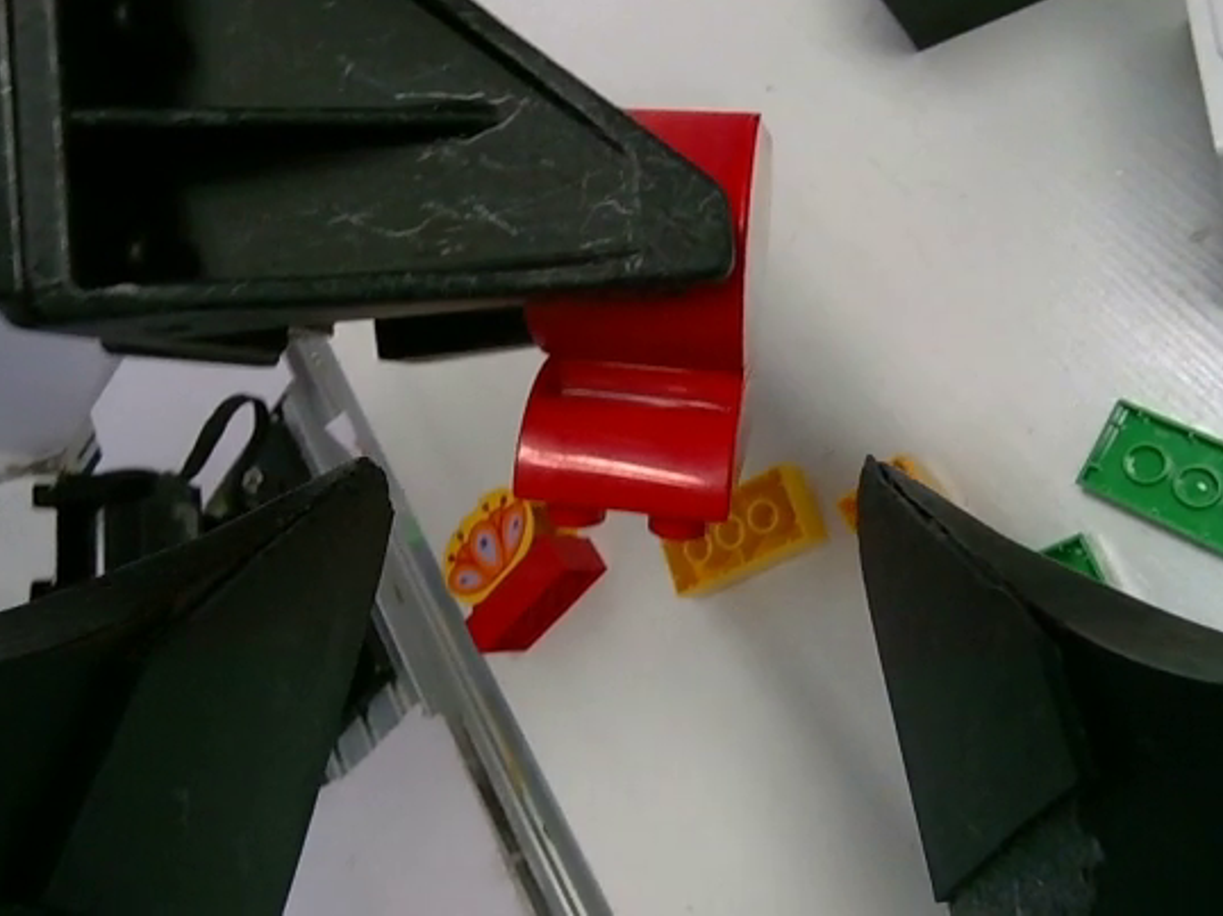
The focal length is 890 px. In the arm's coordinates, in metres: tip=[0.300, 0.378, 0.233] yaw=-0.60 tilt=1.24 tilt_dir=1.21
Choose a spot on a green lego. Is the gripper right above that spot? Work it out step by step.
Green lego: at (1196, 485)
Going straight down, the gripper lands at: (622, 482)
Gap right in the image ≈ 0.071 m
Gap up in the image ≈ 0.022 m
Image right, in the arm's axes = (cos(yaw), sin(yaw)) = (cos(-0.60), sin(-0.60)) = (0.825, -0.565)
Image up, in the arm's axes = (-sin(yaw), cos(yaw)) = (0.565, 0.825)
Move = gap right × image right + gap up × image up = 0.071 × (0.825, -0.565) + 0.022 × (0.565, 0.825) = (0.071, -0.022) m
Goal = tip + move = (0.300, 0.378) + (0.071, -0.022) = (0.371, 0.356) m
Distance to move = √(0.071² + (-0.022)²) = 0.074 m
Lined up (within 0.02 m)? 0.074 ≥ 0.02, so no
